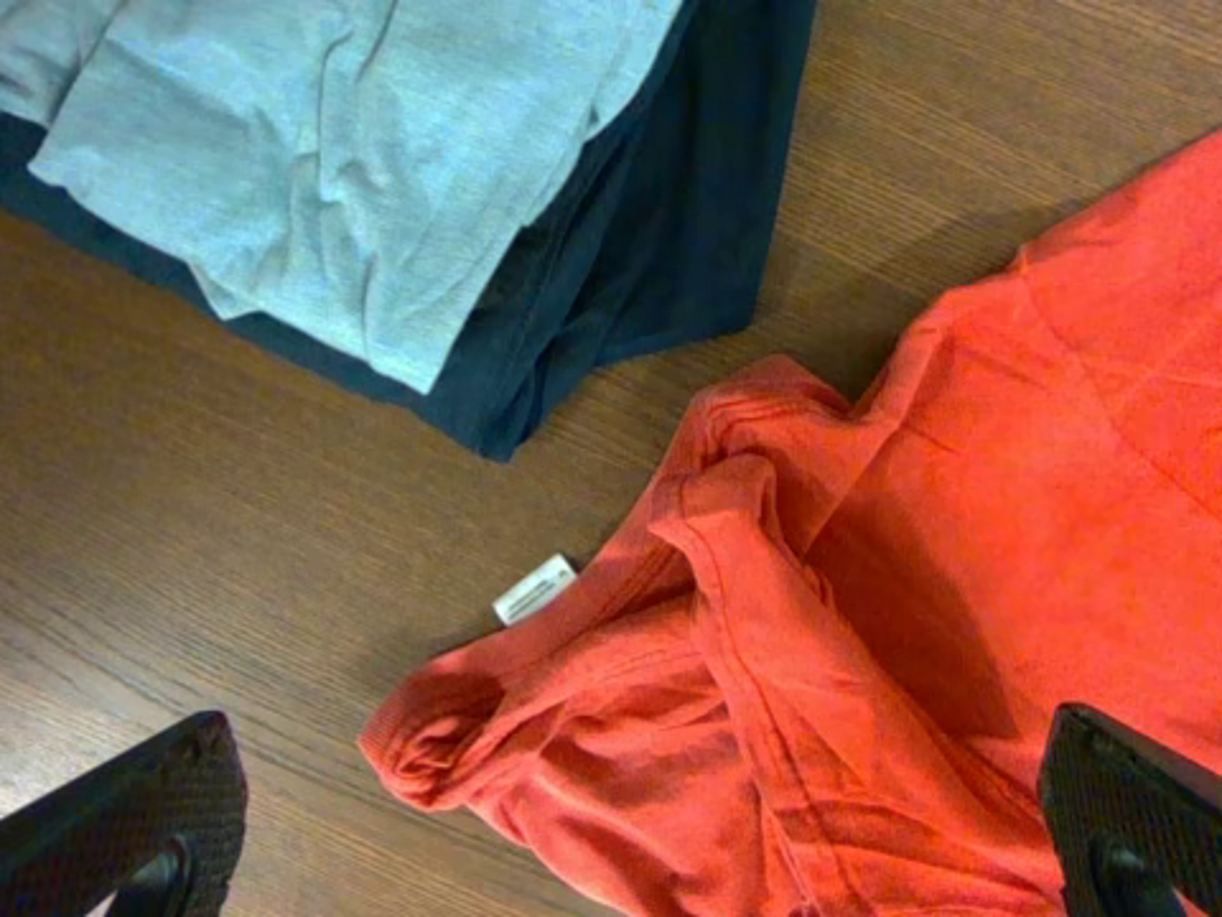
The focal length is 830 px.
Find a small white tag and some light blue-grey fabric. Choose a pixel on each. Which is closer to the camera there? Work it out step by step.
Small white tag: pixel (553, 576), depth ~ 31.5 cm
Light blue-grey fabric: pixel (327, 143), depth ~ 23.7 cm
Depths: 23.7 < 31.5
Closer: light blue-grey fabric
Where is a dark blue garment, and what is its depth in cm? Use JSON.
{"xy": [627, 278], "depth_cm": 28.6}
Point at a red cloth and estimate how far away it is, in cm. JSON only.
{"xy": [1118, 513], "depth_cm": 30.1}
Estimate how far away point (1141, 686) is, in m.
0.30
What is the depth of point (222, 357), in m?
0.32
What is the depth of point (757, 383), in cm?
29.6
